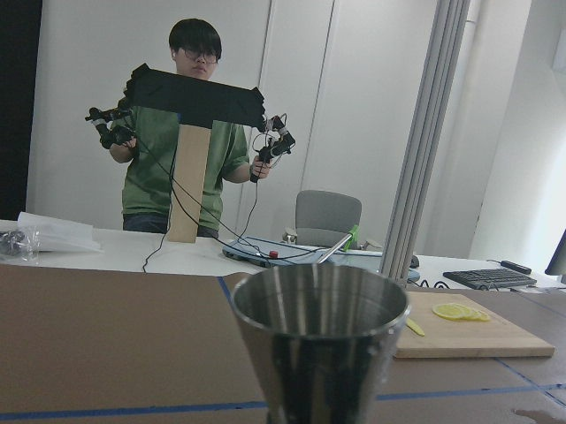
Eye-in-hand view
depth from camera for the spot at pixel [48, 376]
Report lengths in metres. Answer: 0.435 metres
depth from camera for the spot at pixel [202, 142]
Report lengths in metres. Answer: 1.343 metres
depth from camera for the spot at pixel [291, 359]
Report lengths in metres. Answer: 0.196 metres
depth from camera for the spot at pixel [558, 327]
Report lengths in metres. Answer: 0.869 metres
depth from camera for the spot at pixel [296, 71]
Report lengths in metres. Answer: 2.713 metres
depth from camera for the spot at pixel [239, 149]
Report lengths in metres. Answer: 1.808 metres
How far does the camera sit from the spot at pixel [79, 371]? Report lengths in metres. Answer: 0.454 metres
